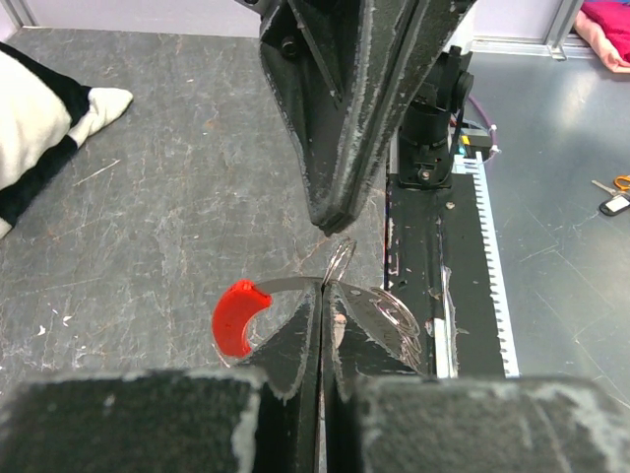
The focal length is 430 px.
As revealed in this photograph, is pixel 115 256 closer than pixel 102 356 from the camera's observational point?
No

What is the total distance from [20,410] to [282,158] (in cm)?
57.6

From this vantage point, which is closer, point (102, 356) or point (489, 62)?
point (102, 356)

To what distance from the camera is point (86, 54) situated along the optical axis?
0.768 metres

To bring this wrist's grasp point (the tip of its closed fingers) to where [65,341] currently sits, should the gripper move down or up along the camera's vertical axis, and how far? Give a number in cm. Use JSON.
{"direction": "down", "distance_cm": 8.7}

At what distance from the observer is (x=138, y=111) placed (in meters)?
0.662

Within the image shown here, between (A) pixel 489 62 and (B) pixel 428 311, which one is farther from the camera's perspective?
(A) pixel 489 62

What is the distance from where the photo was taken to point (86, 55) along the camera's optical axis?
2.509 feet

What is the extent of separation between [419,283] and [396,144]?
22.9 cm

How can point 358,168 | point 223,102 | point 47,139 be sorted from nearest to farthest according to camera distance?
point 358,168 → point 47,139 → point 223,102

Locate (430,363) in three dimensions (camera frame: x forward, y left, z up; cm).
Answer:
(41.2, -11.4, -12.4)

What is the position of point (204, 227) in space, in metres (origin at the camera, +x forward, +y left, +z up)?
(0.522, 0.134, 0.011)

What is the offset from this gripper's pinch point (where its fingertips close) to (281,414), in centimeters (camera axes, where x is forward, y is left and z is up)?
(-10.5, 0.6, 0.1)

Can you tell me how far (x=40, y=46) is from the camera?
0.784 meters

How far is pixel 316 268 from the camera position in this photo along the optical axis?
48.4 cm

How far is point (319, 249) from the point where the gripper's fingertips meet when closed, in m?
0.350

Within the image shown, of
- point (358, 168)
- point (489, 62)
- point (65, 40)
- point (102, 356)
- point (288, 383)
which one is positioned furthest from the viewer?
point (65, 40)

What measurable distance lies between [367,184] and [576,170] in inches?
21.98

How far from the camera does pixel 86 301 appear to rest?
1.517 feet

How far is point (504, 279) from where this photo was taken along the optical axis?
0.466 meters

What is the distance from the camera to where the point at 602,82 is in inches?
27.13

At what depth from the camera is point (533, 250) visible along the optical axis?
48.9 centimetres

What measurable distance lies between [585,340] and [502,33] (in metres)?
0.600

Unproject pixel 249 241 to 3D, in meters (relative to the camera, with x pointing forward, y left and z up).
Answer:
(0.507, 0.077, -0.006)

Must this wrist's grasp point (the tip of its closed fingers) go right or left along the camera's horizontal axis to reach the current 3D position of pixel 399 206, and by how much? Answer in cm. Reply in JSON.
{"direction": "right", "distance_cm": 10.4}

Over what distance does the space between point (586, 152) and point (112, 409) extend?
698mm

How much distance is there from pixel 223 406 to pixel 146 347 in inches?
17.35
